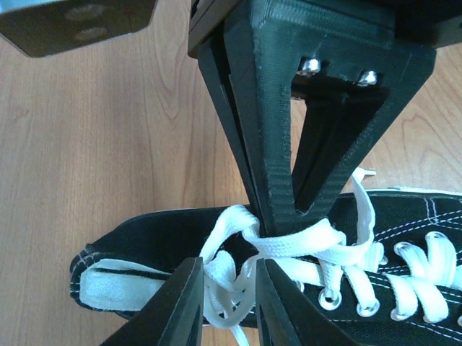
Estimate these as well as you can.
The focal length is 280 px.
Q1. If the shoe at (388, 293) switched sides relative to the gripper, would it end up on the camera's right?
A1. No.

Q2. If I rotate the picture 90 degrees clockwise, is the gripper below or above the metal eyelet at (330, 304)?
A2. Above.

